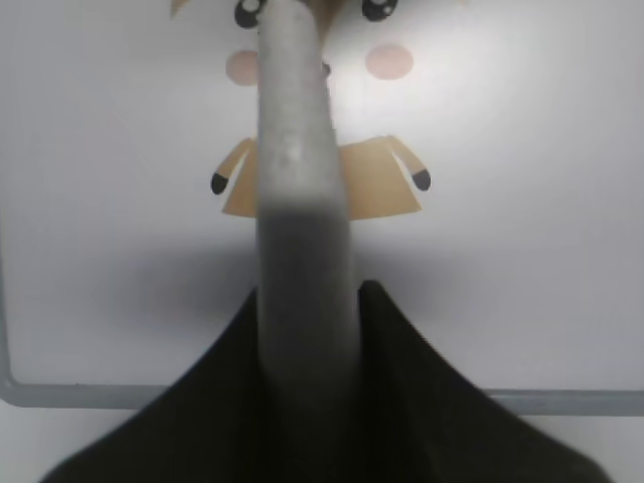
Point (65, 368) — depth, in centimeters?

Looks like 16.8cm.

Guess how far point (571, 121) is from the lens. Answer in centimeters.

Its depth is about 14.4cm.

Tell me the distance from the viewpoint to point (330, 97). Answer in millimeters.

Depth: 151mm.

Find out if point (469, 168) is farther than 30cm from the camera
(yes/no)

no

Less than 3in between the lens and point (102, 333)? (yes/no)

no

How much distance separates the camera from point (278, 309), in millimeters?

Its depth is about 90mm.

